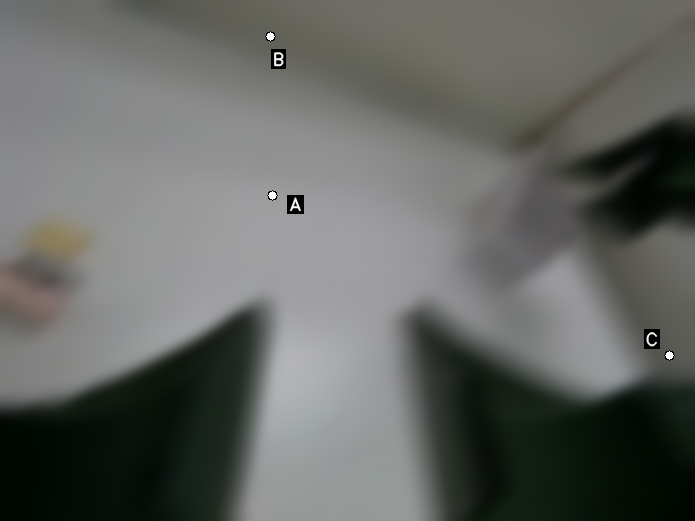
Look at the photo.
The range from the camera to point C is 69.7 centimetres.
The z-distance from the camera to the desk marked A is 45.6 centimetres.
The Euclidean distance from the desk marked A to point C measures 69.5 centimetres.
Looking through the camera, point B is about 60.5 centimetres away.
